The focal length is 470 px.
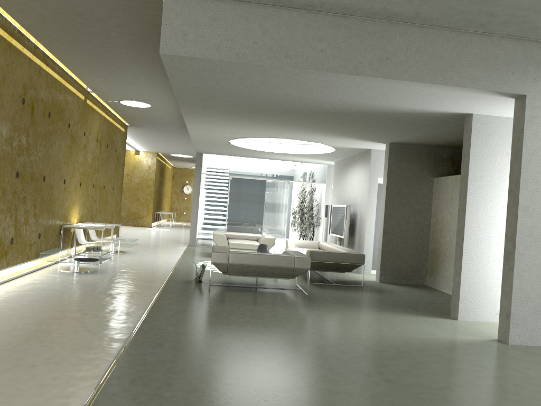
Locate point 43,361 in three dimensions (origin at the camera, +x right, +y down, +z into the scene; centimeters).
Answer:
(-169, 118, 349)

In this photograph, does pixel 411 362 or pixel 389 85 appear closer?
pixel 411 362

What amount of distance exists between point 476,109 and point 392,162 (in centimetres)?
318

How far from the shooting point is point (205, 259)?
1057cm

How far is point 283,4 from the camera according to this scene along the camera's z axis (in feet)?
15.3

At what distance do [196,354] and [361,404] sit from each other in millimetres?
1453

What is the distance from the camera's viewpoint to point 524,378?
394cm

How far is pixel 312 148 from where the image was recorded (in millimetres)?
11694

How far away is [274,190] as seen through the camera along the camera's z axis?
45.3 ft

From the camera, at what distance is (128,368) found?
3.47 m

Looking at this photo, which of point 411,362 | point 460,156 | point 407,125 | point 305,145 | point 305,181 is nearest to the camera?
point 411,362

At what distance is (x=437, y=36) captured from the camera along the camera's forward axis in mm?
4946

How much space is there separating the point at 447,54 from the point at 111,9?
3.67 meters

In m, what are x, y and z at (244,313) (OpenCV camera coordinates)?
(-0.31, 1.31, 5.56)

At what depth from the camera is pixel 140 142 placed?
17230 mm

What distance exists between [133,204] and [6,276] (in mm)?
14223

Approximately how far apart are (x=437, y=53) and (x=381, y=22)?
26.8 inches

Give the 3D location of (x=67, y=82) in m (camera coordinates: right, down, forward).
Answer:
(-3.50, -2.08, 8.10)

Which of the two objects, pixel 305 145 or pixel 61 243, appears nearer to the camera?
pixel 61 243

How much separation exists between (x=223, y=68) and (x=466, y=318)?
14.4 ft

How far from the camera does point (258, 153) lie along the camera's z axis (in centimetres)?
1247

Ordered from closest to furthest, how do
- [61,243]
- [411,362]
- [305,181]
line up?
1. [411,362]
2. [61,243]
3. [305,181]
